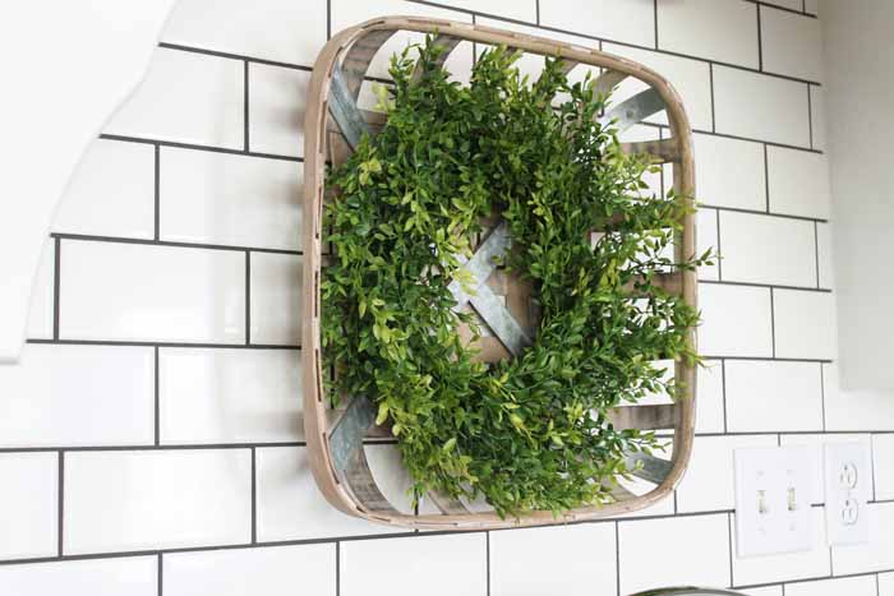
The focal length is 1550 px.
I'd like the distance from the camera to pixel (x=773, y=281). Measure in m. 1.638 metres
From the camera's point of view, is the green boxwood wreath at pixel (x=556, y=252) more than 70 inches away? no
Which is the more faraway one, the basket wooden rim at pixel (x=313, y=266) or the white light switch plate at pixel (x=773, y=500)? the white light switch plate
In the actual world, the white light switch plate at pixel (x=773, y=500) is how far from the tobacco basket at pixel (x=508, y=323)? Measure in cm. 40.2 centimetres
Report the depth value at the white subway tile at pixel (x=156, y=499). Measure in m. 1.244 metres
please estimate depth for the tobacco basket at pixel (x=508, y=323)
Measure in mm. 1374 millimetres
